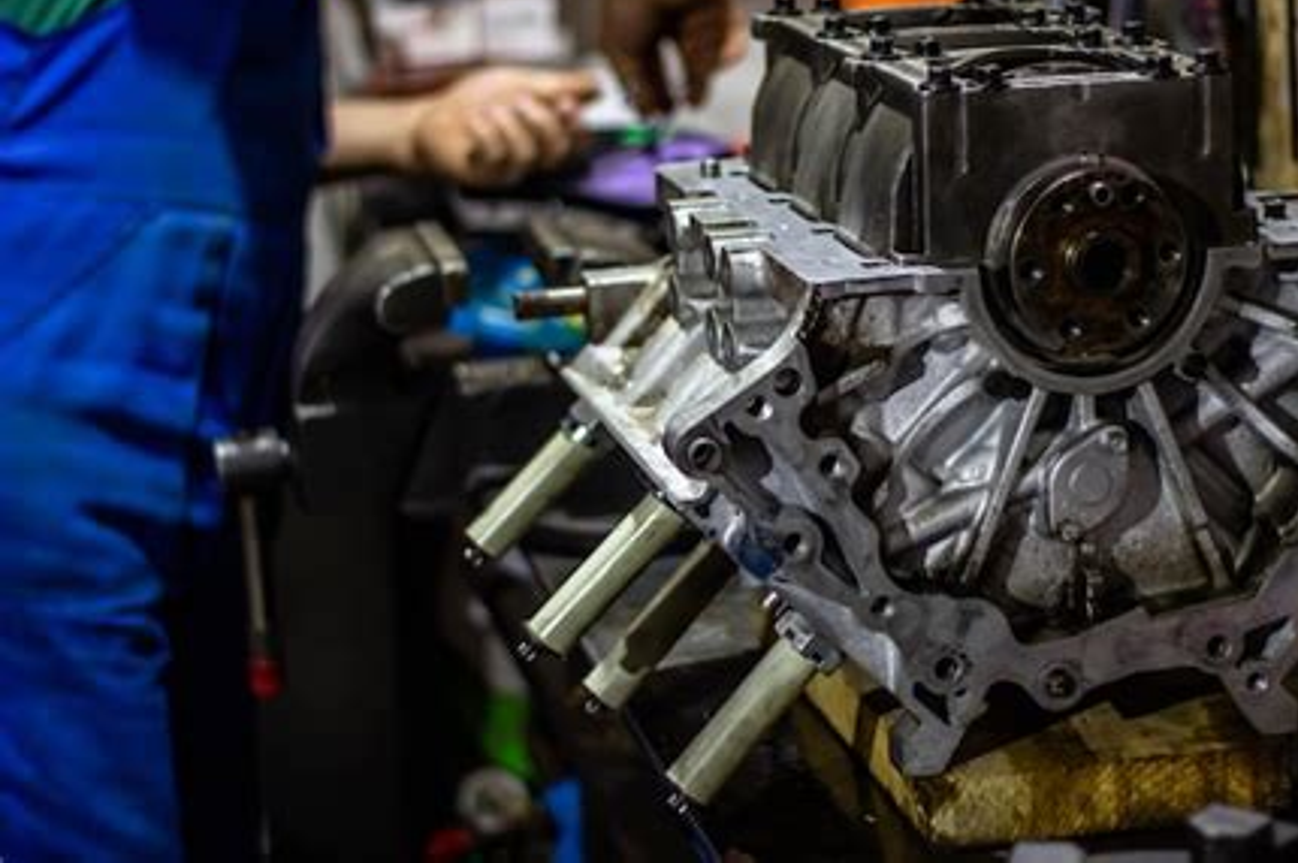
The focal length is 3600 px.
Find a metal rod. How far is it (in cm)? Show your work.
Location: (659, 626)
Edge pixels: (599, 701), (722, 550)
Size in the image = sqrt((722 - 599)**2 + (701 - 550)**2) = 195 px
Real size ~ 12.7 cm
Distance from the camera = focal length * real size / size in the image = 3600 * 12.7 / 195 = 234.5 cm
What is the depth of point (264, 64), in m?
2.847
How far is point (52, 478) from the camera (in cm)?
275.2
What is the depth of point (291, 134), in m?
2.889
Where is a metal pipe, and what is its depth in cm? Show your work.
Location: (741, 722)
Edge pixels: (680, 792), (798, 653)
Size in the image = sqrt((798 - 680)**2 + (792 - 653)**2) = 182 px
Real size ~ 11.3 cm
Distance from the camera = focal length * real size / size in the image = 3600 * 11.3 / 182 = 223.5 cm
